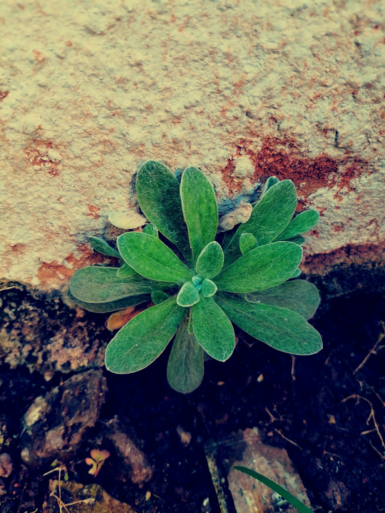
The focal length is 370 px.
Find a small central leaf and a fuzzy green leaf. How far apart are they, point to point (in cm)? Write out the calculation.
Small central leaf: at (152, 257), depth ~ 17.8 cm
Fuzzy green leaf: at (272, 325), depth ~ 18.1 cm
Gap in the image plane ~ 6.7 cm
Depth gap = 18.1 - 17.8 = 0.3 cm
Straight-line distance = sqrt(gap in the image plane**2 + depth gap**2) = sqrt(6.7**2 + 0.3**2) = 6.7 cm
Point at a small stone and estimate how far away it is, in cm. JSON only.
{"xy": [62, 418], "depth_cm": 18.5}
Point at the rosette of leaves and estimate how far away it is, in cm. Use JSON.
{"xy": [203, 277], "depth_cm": 18.6}
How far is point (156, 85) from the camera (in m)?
0.16
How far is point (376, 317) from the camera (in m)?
0.22
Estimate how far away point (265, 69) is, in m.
0.16
